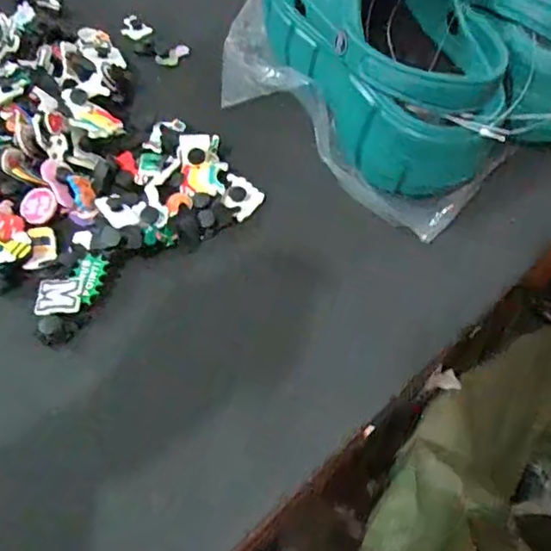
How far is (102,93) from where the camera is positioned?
0.406m

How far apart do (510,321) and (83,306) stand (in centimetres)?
53.6

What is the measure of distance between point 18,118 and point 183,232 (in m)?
0.147

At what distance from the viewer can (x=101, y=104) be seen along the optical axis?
16.07 inches

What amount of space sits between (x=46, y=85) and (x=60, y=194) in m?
0.099

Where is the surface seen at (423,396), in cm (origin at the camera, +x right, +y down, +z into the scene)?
(16.9, 13.8, 65.5)

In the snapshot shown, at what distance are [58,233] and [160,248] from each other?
0.066 meters

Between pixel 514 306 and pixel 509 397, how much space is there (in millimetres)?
108

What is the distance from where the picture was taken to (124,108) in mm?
420

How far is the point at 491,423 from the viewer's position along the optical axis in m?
0.677

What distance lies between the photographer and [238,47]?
0.460 meters

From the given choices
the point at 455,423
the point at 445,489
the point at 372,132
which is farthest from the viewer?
the point at 455,423

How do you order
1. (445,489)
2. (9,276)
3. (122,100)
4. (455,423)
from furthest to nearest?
(455,423) > (445,489) > (122,100) > (9,276)

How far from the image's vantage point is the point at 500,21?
379 mm

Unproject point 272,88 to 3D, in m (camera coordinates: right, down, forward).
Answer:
(-0.002, -0.128, 0.393)

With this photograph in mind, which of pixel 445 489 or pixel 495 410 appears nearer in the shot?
pixel 445 489

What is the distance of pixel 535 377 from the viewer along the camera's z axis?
0.674 metres

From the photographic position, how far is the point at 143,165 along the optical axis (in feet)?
1.252

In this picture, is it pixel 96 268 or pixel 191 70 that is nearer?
pixel 96 268

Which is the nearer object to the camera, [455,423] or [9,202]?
[9,202]

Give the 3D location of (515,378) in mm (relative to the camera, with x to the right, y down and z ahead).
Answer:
(284, 122, 680)

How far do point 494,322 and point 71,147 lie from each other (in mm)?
525

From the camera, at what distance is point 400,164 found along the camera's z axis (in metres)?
0.373
